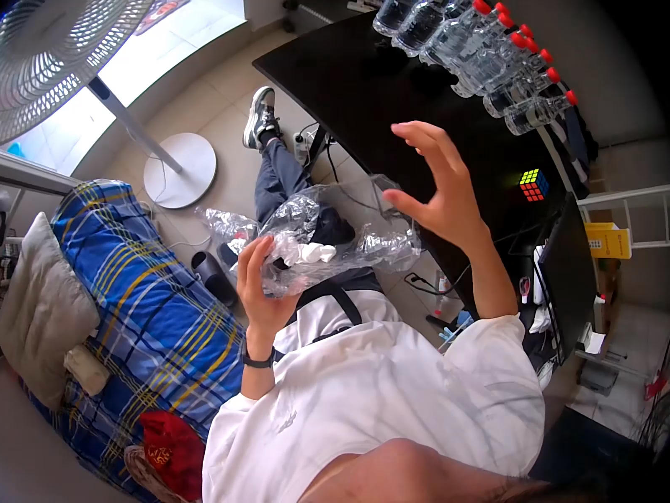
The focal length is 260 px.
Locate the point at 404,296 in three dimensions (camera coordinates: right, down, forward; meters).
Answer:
(0.353, 0.222, 1.262)

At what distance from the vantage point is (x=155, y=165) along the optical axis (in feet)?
2.91

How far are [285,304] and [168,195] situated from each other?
3.006ft

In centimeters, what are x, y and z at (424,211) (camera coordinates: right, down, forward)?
(9.9, -4.5, 27.3)

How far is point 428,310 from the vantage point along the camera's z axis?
123.4 cm

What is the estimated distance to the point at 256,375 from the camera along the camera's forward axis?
38.1 cm

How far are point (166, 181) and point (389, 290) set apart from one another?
1170 millimetres

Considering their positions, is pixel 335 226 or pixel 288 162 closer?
pixel 335 226

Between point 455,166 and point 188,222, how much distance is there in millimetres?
1076

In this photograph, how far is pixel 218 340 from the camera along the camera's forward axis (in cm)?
59.9

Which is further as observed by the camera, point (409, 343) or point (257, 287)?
point (409, 343)

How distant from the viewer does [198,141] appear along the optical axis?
0.94 meters

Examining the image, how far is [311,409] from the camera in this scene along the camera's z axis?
0.33m

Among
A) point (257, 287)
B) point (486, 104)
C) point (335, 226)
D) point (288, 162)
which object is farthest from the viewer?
point (288, 162)

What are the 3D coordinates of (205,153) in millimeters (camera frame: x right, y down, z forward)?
(-539, -426, 941)

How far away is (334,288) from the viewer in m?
0.58

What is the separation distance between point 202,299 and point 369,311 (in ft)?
1.70

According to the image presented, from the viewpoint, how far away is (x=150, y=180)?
0.89 metres

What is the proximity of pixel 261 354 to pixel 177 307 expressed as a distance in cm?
32.9

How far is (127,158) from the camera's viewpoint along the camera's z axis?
0.86 metres

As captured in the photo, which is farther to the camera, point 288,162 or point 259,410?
point 288,162

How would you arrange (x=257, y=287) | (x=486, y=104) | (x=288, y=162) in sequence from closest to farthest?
(x=257, y=287), (x=486, y=104), (x=288, y=162)

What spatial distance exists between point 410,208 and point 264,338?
0.27 m
